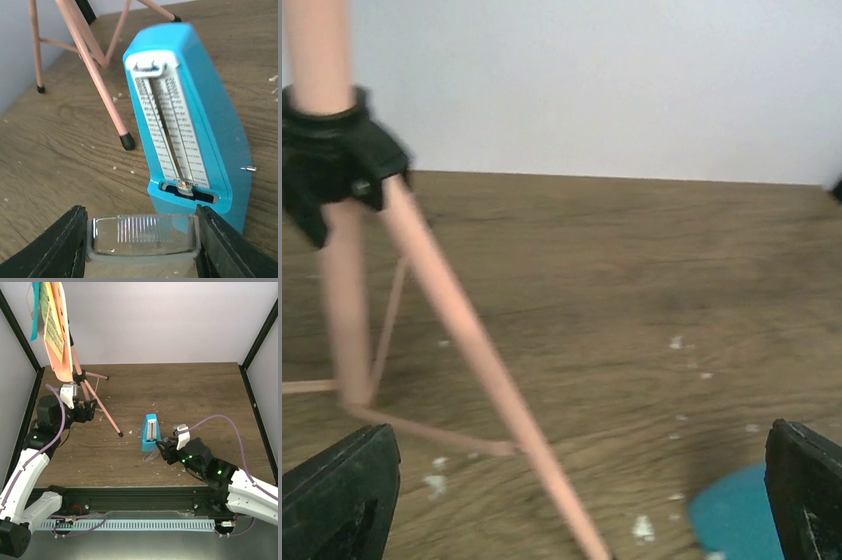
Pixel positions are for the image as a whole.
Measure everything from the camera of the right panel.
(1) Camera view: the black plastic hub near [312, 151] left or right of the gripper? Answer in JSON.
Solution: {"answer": "left"}
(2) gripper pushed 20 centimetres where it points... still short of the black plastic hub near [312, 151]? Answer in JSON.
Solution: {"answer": false}
